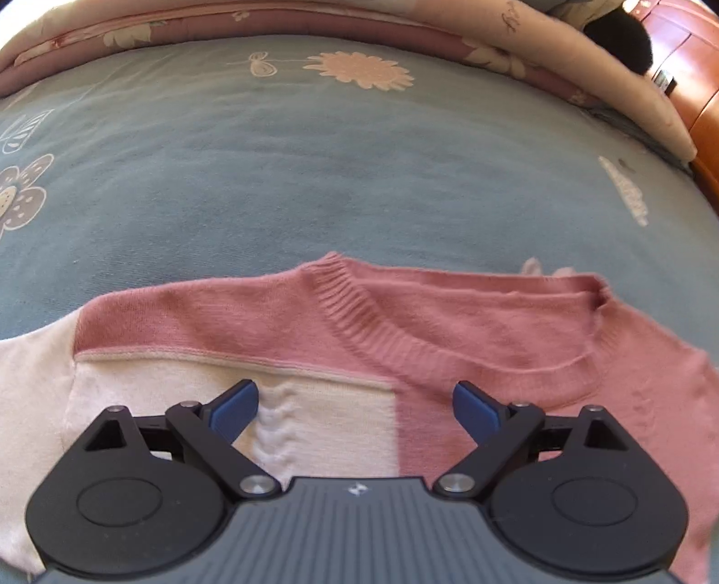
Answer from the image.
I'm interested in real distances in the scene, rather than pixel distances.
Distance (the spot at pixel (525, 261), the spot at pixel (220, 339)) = 0.21m
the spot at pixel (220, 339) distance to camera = 0.16m
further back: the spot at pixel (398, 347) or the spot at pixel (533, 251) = the spot at pixel (533, 251)
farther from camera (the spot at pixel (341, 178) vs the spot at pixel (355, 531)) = the spot at pixel (341, 178)
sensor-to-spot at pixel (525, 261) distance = 0.23m
